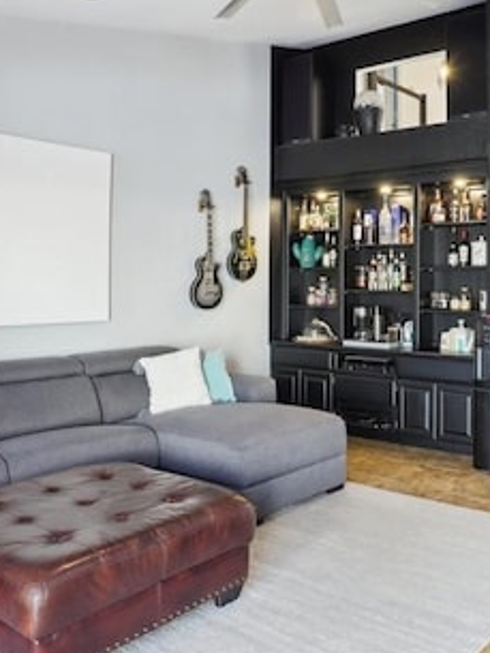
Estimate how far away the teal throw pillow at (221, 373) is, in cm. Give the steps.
Endpoints: (210, 350), (224, 403)
Real span ~ 38.9 cm
Span in the image = sqrt((224 - 210)**2 + (403 - 350)**2) = 55 px
Focal length ~ 670 px
Distance = focal length * real span / span in the image = 670 * 38.9 / 55 = 473.9 cm
